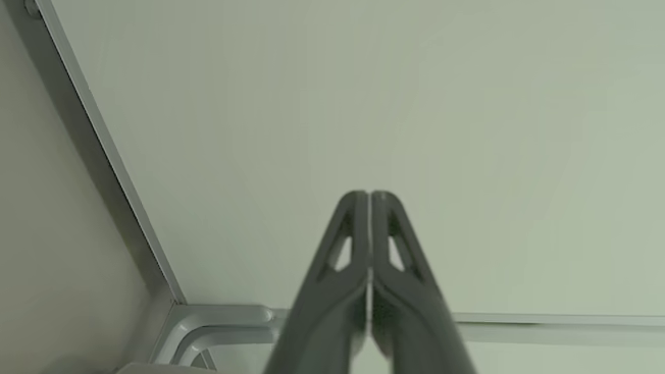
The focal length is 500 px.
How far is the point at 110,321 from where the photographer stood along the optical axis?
32.43 inches

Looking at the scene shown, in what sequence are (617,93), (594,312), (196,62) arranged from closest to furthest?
(617,93)
(196,62)
(594,312)

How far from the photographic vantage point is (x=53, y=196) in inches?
27.66

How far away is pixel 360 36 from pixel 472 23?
4.81 inches

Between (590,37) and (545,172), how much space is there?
179 millimetres

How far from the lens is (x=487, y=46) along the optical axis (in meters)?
0.532

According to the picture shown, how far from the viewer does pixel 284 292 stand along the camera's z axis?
2.763 feet

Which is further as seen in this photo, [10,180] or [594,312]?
[594,312]

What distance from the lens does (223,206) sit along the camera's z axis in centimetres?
73.9

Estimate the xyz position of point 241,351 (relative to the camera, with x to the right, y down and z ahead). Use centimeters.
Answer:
(-16.9, 30.9, 94.5)

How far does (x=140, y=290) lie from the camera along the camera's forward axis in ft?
3.003

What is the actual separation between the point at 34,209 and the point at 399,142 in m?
0.487

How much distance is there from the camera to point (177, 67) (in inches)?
23.96

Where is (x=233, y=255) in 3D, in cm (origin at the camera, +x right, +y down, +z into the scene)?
(-15.6, 10.8, 80.1)

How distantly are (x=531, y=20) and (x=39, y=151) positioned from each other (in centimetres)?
63.4

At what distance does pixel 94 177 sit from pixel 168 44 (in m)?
0.310

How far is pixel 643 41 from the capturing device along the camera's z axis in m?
0.496

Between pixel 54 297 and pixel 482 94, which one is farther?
pixel 54 297

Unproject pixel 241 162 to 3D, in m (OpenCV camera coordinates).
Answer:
(-0.123, -0.034, 0.687)

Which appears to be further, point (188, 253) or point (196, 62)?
point (188, 253)

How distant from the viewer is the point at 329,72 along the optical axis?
1.918ft

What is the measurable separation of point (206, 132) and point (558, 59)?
439 millimetres

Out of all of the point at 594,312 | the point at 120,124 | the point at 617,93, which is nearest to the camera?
the point at 617,93
